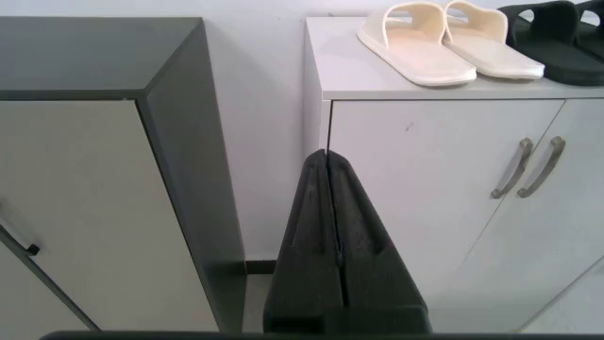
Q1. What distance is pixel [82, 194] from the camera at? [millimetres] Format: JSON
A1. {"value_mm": 355}

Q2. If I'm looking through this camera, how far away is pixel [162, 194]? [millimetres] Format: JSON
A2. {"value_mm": 367}

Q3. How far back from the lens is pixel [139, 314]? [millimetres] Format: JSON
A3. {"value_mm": 537}

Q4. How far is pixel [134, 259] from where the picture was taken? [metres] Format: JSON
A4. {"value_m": 0.436}

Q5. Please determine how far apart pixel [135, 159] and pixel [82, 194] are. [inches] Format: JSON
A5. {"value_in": 3.5}

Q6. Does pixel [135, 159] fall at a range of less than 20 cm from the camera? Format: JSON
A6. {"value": false}

